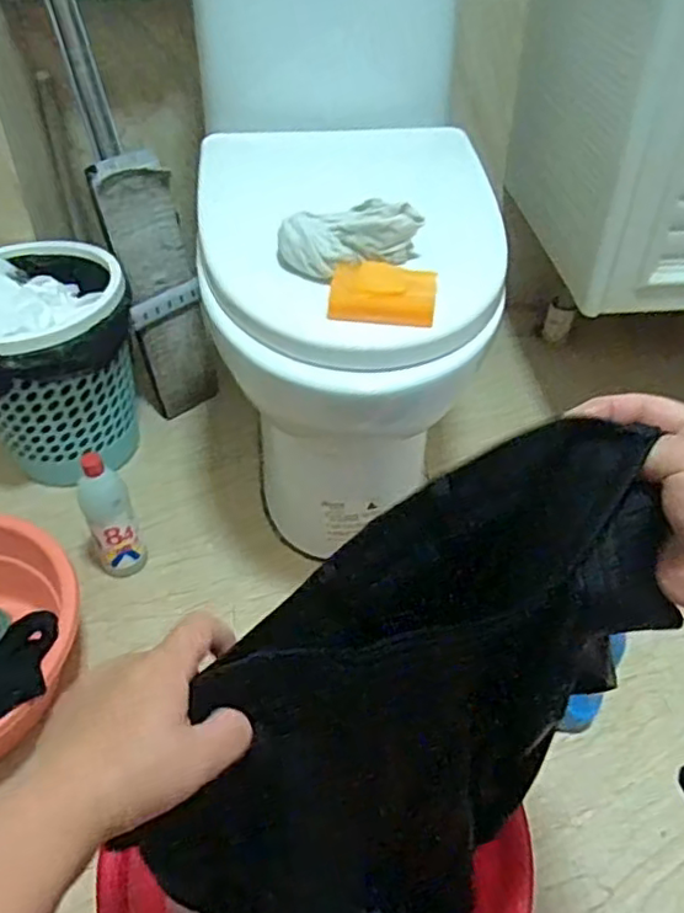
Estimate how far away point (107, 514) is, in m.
0.906
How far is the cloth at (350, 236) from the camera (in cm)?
72.4
